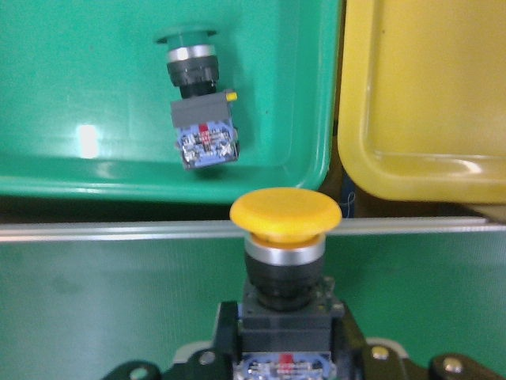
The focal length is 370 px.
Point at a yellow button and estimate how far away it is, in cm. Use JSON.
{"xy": [285, 215], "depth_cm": 12.4}
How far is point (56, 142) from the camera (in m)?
0.237
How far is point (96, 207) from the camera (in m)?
0.243
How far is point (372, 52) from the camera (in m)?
0.209
